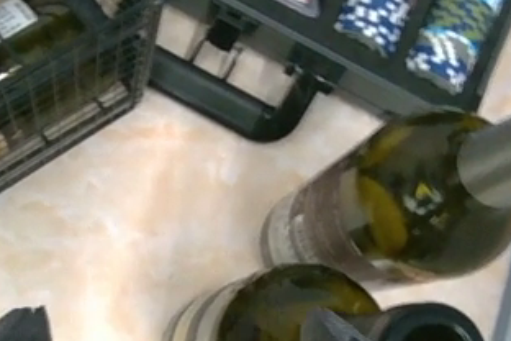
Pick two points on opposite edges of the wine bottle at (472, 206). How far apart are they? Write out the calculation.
Physical span ≈ 6.3 cm
Opposite edges: (449, 110), (487, 263)
Span in the image = sqrt((487 - 449)^2 + (263 - 110)^2) = 158 px
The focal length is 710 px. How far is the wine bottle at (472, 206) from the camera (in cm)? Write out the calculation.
Distance from the camera = focal length * physical span / span in the image = 710 * 6.3 / 158 = 28.3 cm
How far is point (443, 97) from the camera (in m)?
0.451
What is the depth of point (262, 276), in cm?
28.0
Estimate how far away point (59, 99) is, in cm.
40.5
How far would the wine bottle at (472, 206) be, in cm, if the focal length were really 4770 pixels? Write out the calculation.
Distance from the camera = focal length * physical span / span in the image = 4770 * 6.3 / 158 = 190.2 cm
